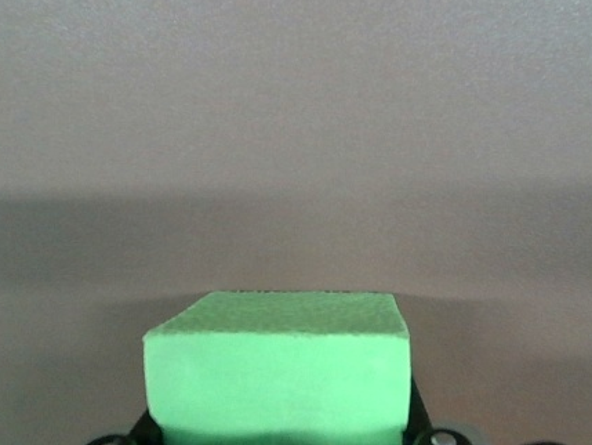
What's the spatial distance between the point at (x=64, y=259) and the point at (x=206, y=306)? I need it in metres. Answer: 0.069 m.
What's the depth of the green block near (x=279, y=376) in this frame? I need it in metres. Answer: 0.118 m.
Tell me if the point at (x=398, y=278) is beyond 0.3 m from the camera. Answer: No.
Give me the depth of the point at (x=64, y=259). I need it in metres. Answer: 0.194 m.
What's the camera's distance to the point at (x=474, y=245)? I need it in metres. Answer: 0.176 m.
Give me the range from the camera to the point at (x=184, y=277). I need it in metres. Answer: 0.190 m.
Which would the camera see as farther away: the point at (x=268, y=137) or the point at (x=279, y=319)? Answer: The point at (x=268, y=137).
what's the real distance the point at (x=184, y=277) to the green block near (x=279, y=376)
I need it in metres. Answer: 0.081 m.
